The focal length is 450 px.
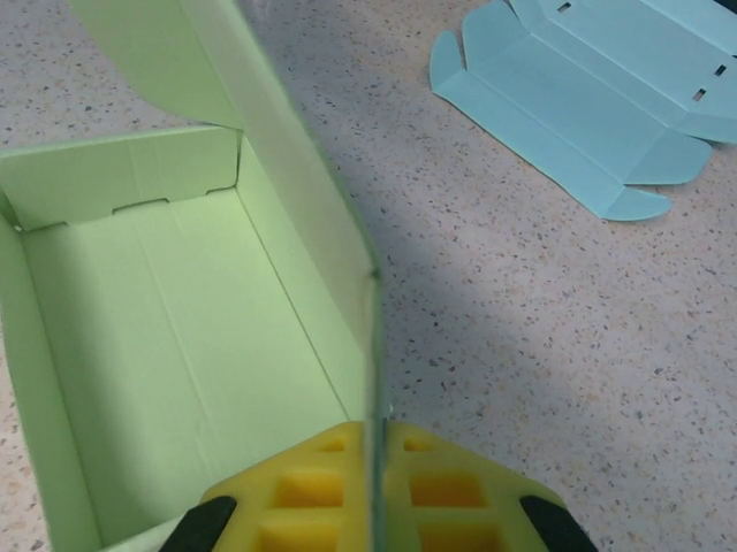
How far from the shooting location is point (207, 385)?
0.612ft

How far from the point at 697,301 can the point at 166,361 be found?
30.0 cm

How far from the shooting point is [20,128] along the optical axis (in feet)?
0.79

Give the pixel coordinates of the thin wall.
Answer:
[309,220]

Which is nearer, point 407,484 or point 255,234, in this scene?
point 407,484

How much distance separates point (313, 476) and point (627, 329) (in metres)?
0.24

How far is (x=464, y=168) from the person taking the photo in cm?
29.2

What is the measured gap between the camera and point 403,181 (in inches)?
10.86

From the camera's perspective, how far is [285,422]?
7.36 inches

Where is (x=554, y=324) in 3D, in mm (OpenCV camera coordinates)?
(101, 24, 245)

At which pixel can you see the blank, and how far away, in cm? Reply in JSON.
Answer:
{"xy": [599, 93], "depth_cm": 36.4}

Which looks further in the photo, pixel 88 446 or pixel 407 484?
pixel 88 446

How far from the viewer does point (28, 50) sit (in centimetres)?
26.8

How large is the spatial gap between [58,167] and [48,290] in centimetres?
5.2

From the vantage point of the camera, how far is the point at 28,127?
0.790ft

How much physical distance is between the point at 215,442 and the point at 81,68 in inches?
9.49

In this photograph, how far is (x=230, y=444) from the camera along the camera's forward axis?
17.9 centimetres

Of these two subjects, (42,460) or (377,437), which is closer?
(377,437)

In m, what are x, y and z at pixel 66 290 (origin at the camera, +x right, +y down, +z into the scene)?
(-0.131, 0.004, 0.193)
